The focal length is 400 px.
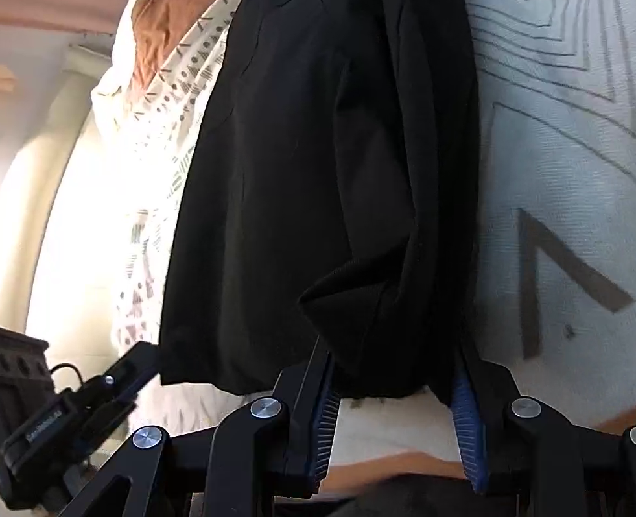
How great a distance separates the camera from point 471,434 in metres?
0.075

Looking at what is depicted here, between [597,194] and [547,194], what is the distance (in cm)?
1.7

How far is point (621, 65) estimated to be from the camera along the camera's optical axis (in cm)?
8.5

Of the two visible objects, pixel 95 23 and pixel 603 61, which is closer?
pixel 603 61

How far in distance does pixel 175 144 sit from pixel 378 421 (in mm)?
907

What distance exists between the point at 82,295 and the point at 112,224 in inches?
11.86

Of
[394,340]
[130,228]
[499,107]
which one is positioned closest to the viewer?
[394,340]

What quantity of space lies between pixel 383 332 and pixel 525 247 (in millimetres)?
51

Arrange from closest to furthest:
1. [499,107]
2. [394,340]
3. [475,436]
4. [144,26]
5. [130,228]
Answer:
[475,436] → [394,340] → [499,107] → [144,26] → [130,228]

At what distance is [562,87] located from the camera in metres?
0.103

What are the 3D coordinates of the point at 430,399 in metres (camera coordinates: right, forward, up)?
(0.039, 0.133, -0.051)

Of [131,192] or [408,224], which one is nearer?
[408,224]

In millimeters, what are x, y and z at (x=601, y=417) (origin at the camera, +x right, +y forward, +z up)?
(73, 81, -45)

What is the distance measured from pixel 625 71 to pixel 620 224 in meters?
0.049

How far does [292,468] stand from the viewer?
7.0 centimetres

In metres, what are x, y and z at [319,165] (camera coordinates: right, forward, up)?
(0.000, 0.152, 0.035)

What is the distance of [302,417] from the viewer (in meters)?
0.083

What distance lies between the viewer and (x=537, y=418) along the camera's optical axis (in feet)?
0.221

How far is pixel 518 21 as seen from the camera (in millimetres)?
120

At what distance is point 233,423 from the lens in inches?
3.04

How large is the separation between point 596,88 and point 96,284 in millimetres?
1421

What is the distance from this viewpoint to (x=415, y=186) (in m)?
0.106

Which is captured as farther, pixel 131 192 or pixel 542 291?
pixel 131 192
